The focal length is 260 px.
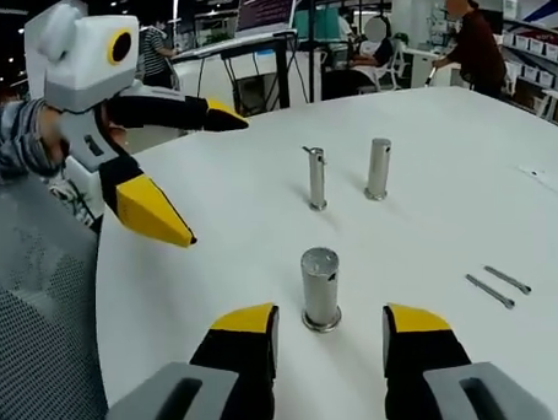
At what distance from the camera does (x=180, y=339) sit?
0.531ft

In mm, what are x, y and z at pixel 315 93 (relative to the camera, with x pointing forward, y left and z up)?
(2013, -291, 971)

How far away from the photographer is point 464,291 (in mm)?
158

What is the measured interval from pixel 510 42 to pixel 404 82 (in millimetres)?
2798

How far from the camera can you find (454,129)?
1.349ft

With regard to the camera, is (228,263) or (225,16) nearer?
(228,263)

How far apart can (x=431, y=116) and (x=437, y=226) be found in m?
0.387

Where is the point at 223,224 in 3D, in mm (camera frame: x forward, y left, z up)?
(258, 56, -14)

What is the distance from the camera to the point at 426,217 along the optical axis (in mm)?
231

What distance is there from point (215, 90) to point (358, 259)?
6.134ft

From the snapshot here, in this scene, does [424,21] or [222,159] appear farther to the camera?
[424,21]

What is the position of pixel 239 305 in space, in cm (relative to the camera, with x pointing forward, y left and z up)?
(18.3, 3.0, -7.0)

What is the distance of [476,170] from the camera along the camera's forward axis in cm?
29.0

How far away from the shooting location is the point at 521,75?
2599 millimetres

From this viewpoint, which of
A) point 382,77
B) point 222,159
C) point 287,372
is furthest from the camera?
point 382,77

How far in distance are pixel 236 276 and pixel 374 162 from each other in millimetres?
168

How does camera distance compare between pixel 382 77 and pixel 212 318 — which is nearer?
pixel 212 318

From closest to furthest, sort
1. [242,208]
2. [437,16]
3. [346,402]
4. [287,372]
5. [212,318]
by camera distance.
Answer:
[346,402]
[287,372]
[212,318]
[242,208]
[437,16]

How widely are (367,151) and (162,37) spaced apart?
3.424m

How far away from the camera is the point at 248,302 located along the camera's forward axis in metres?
0.185

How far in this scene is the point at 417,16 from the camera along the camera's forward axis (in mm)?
3925

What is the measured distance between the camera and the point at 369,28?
2005mm

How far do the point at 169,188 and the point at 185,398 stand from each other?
305mm
